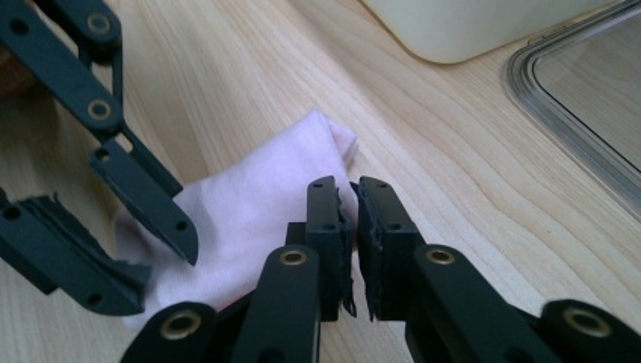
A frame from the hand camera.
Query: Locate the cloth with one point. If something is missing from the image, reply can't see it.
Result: (259, 198)
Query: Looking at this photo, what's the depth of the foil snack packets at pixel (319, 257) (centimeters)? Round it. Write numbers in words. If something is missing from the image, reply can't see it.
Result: can't see it
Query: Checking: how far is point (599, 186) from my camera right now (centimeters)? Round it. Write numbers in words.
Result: Fifteen centimetres
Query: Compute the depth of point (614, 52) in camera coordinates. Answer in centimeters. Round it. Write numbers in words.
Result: Twenty centimetres
